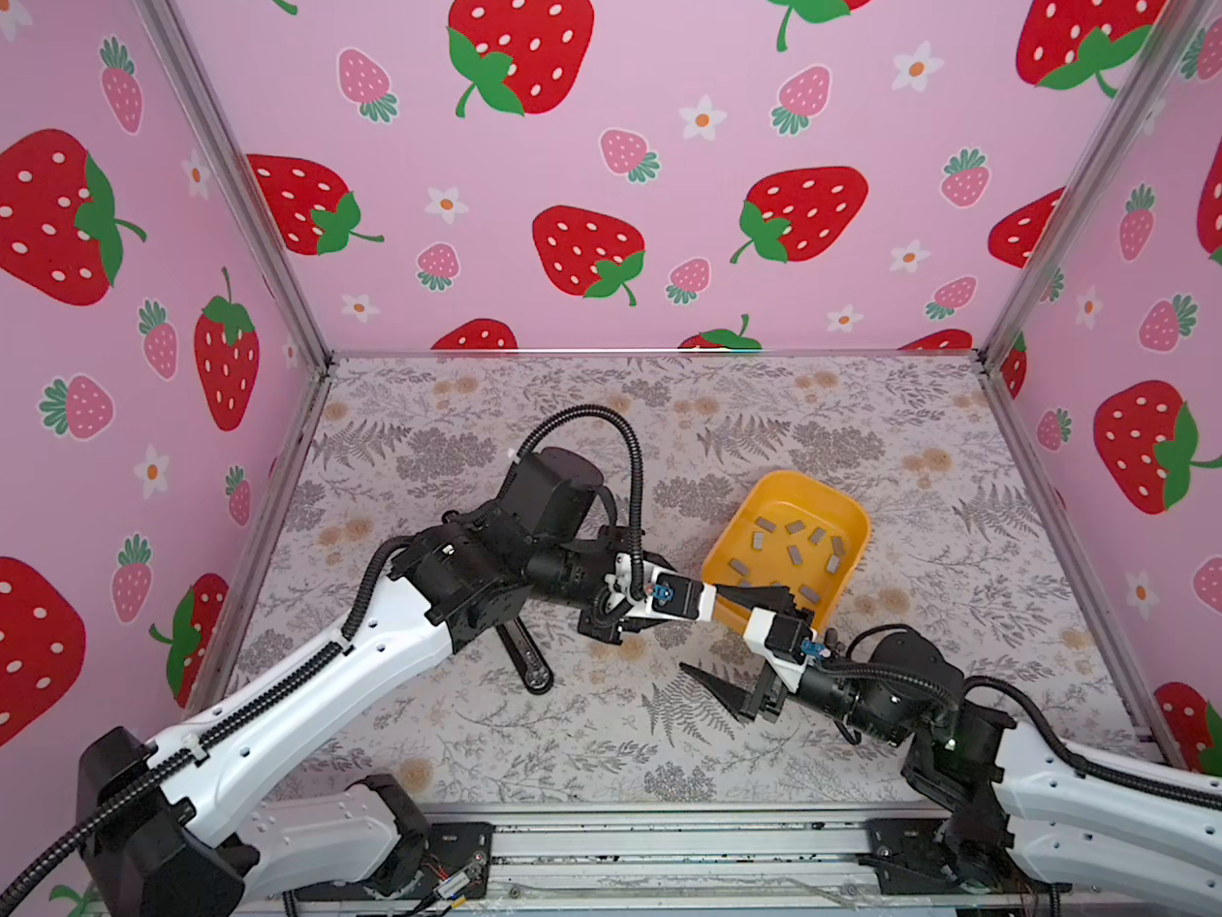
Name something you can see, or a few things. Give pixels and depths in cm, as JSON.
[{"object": "aluminium front rail", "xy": [799, 879], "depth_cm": 74.7}]
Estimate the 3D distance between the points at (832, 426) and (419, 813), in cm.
79.9
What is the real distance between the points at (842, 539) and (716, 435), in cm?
25.0
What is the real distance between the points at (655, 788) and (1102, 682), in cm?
57.4
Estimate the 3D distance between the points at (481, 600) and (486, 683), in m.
0.428
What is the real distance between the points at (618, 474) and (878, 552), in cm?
39.0
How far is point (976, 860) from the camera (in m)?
0.649
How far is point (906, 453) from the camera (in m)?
1.109
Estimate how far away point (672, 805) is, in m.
0.801
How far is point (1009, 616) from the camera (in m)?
0.936
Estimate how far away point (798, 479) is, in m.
0.994
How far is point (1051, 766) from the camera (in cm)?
55.2
